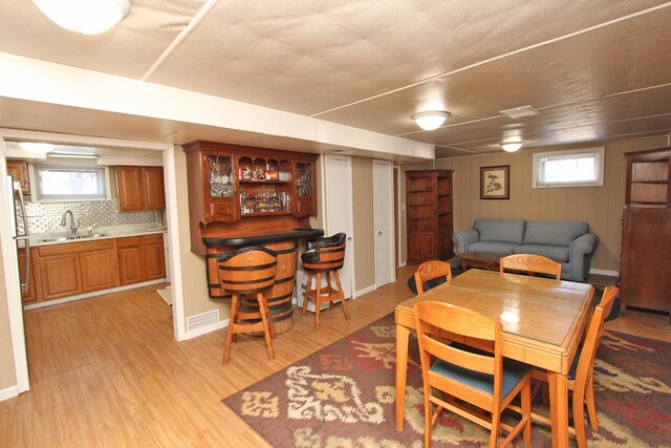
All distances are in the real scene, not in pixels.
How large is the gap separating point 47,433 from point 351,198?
3567mm

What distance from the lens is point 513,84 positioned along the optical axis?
235 centimetres

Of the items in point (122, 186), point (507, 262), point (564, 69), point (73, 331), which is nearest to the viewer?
point (564, 69)

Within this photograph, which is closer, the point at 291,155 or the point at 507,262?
the point at 507,262

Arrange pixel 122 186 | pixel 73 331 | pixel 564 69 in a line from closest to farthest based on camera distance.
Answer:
pixel 564 69
pixel 73 331
pixel 122 186

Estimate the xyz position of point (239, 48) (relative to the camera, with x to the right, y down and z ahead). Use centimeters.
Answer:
(-49, -90, 171)

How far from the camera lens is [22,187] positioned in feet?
14.5

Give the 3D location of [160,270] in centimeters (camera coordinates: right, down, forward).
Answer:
(-281, 74, 537)

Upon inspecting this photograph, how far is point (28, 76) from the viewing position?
175 centimetres

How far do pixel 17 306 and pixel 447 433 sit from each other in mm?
3082

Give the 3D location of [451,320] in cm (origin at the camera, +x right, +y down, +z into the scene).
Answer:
(54, 45, 156)

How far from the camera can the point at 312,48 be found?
1723 millimetres

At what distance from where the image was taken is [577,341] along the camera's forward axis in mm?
1621

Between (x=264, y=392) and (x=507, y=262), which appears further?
(x=507, y=262)

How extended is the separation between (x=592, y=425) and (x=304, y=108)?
2930mm

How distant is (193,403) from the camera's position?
231 cm

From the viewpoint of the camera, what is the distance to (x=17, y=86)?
171 centimetres

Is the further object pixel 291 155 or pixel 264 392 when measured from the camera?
pixel 291 155

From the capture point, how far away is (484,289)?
232 centimetres

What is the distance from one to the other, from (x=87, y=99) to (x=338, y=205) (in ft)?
9.41

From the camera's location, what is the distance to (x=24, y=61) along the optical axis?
1.74 meters

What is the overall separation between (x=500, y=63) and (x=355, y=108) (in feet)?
4.02

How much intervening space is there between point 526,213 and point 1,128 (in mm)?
6962
